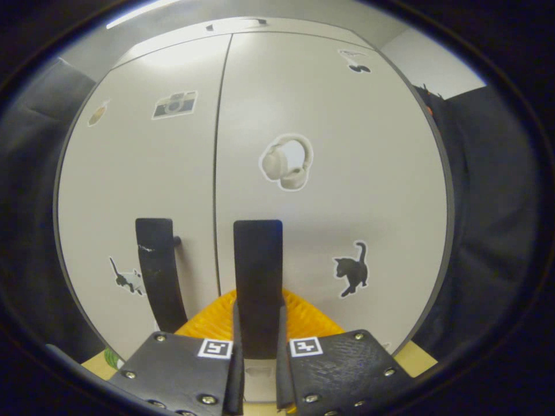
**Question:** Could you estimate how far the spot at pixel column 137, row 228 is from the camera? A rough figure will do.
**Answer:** about 4 inches

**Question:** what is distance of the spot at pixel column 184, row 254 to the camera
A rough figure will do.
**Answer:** about 6 inches

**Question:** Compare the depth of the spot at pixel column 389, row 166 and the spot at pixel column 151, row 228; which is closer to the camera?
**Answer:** the spot at pixel column 151, row 228

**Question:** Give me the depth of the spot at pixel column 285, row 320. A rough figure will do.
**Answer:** about 3 inches

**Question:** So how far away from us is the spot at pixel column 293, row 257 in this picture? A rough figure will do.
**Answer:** about 6 inches

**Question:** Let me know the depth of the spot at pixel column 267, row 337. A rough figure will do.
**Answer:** about 4 inches

